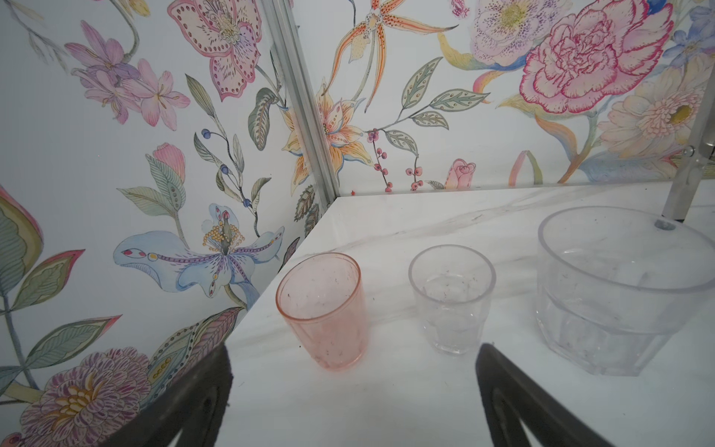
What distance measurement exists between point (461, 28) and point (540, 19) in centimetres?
10.2

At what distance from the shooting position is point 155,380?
0.276 meters

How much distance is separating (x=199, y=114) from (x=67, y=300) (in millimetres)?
224

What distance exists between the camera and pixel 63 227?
8.46 inches

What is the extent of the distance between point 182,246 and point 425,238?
314mm

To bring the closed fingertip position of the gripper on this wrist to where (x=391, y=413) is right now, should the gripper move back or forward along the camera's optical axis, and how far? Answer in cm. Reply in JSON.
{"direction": "forward", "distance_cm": 9.8}

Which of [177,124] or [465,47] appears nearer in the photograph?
[177,124]

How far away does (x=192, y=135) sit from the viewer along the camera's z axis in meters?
0.316

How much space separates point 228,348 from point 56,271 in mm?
159

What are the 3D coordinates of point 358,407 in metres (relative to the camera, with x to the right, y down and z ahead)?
(0.004, 0.142, 0.200)

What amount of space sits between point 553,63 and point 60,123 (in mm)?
577

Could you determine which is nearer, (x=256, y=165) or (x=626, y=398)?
(x=626, y=398)

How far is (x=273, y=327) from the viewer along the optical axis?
287 mm

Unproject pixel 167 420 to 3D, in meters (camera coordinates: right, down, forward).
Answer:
(-0.048, 0.049, 0.065)

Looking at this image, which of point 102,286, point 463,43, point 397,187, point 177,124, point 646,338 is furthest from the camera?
point 397,187

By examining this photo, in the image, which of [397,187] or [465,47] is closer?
[465,47]

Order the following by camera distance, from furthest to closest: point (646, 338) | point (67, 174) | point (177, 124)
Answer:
1. point (177, 124)
2. point (67, 174)
3. point (646, 338)

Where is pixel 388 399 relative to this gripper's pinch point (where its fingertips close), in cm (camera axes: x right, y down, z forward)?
(2.8, 8.5, 10.6)

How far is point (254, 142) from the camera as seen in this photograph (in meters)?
0.406

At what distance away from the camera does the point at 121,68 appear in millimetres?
251

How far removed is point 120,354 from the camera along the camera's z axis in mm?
250

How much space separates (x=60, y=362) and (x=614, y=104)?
0.695 metres

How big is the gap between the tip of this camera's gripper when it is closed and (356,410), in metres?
0.140

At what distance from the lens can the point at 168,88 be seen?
29.1 cm

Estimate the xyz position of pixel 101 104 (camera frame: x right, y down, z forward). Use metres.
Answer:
(-0.239, -0.099, 0.237)

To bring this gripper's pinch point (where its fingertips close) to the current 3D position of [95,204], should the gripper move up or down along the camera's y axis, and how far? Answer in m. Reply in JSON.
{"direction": "up", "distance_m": 0.062}

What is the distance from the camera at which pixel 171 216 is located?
293 mm
